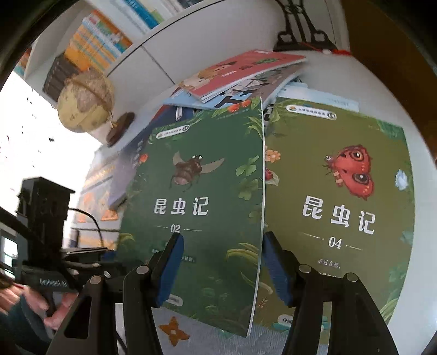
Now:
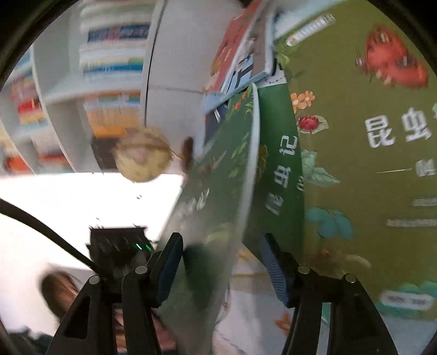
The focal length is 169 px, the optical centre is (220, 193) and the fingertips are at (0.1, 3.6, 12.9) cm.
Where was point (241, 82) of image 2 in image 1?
[223, 106]
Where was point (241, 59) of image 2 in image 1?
[237, 89]
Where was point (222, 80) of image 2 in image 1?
[209, 91]
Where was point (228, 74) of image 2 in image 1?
[217, 91]
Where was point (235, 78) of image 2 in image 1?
[220, 99]
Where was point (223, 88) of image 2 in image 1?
[204, 97]
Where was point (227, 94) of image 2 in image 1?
[203, 105]
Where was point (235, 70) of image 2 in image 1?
[224, 92]
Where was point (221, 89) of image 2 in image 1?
[202, 97]
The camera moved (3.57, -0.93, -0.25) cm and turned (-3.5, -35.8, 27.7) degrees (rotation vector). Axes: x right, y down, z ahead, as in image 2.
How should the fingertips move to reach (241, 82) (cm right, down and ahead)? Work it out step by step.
In image 1: (223, 106)
Lens distortion: too large to triangulate
Depth by eye ≈ 16.9 cm
Right of the camera ≈ 2.5 cm
Down from the camera ≈ -13.2 cm
Offset = (right, down, depth) - fingertips = (2.5, -13.2, 16.9) - (0.1, 3.6, 12.9) = (2.4, -16.8, 4.0) cm
Between the fingers? no
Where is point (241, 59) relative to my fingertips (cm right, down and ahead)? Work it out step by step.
In image 1: (237, 89)
Lens distortion: too large to triangulate
Depth by eye ≈ 16.7 cm
Right of the camera ≈ 2.7 cm
Down from the camera ≈ -17.4 cm
Offset = (right, down, depth) - fingertips = (2.7, -17.4, 16.7) - (0.1, 3.6, 12.9) = (2.6, -21.0, 3.8) cm
Between the fingers? no
